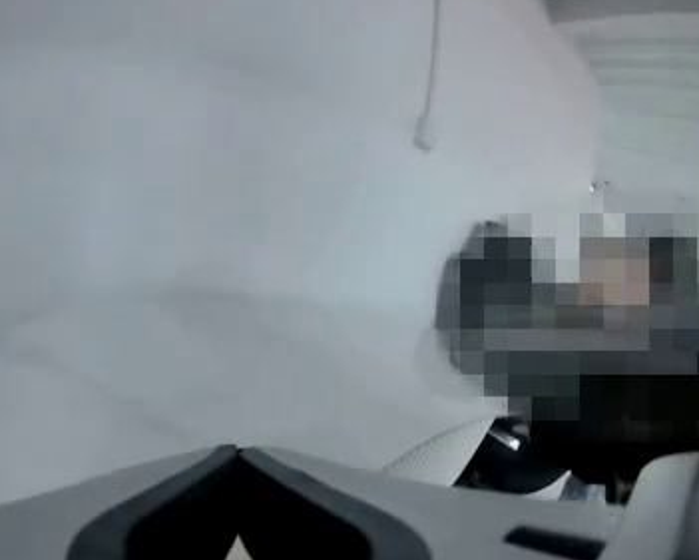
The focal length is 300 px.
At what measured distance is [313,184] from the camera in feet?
2.651

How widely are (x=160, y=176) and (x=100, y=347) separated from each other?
416 millimetres

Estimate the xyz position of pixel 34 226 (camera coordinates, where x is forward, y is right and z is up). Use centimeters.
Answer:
(41.3, -66.3, 14.1)

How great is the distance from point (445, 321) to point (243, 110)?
1.104 meters

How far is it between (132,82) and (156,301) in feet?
1.681

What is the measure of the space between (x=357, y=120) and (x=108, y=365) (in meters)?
0.861

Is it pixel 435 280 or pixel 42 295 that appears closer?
pixel 42 295

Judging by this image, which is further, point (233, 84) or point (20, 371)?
point (233, 84)

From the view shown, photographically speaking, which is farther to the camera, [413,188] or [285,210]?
[413,188]

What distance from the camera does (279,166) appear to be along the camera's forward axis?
738 millimetres

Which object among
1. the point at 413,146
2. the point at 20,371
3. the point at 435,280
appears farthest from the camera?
the point at 435,280

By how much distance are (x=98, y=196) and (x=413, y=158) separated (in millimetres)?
917

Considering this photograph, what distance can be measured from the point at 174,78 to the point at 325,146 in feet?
1.374

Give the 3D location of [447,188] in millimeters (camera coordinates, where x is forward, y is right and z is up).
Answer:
(1123, 360, 326)

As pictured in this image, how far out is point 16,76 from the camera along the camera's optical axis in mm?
311

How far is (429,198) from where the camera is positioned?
1078mm

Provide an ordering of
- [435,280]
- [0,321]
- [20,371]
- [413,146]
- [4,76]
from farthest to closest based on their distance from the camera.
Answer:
1. [435,280]
2. [413,146]
3. [0,321]
4. [4,76]
5. [20,371]

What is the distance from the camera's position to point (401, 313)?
115.1 centimetres

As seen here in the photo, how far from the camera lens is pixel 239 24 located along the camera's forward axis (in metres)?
0.584

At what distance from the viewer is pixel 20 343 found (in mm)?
265

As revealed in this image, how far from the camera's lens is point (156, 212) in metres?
0.582

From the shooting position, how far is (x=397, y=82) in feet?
2.916

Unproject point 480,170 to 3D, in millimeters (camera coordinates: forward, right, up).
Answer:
(1221, 537, 429)
